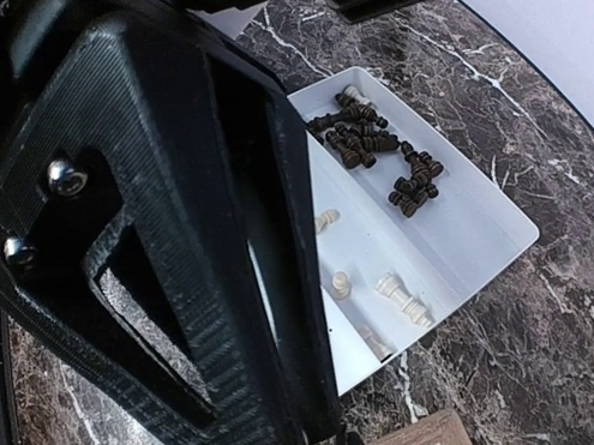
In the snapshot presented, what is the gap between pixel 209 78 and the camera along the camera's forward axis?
64 millimetres

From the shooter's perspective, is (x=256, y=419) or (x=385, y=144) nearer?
(x=256, y=419)

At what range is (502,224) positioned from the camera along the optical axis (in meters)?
0.351

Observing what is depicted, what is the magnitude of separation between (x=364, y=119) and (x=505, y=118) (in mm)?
176

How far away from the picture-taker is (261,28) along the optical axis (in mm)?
545

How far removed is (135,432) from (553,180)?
1.550ft

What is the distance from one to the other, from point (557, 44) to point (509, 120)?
0.553 feet

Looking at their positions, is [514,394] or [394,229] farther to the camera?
[394,229]

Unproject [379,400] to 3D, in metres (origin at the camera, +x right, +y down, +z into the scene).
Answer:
(0.063, 0.135, 0.289)

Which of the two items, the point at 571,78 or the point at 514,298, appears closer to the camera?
the point at 514,298

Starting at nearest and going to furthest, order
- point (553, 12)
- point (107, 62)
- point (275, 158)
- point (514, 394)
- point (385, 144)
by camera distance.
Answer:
point (107, 62)
point (275, 158)
point (514, 394)
point (385, 144)
point (553, 12)

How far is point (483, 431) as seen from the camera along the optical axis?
0.268 m

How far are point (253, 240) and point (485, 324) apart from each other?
0.295m

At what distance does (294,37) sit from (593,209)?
432 mm

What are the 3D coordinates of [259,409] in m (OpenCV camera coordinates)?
(-0.006, 0.029, 0.060)

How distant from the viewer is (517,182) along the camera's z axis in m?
0.385

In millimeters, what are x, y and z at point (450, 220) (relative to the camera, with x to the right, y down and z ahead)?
(142, -3, 363)

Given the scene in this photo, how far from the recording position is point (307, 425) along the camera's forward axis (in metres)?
0.077

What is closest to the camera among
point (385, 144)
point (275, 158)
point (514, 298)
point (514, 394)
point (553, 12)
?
point (275, 158)

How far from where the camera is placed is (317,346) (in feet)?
0.253

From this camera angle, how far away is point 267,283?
0.269ft

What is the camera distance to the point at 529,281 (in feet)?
1.081

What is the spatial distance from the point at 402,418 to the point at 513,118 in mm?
361
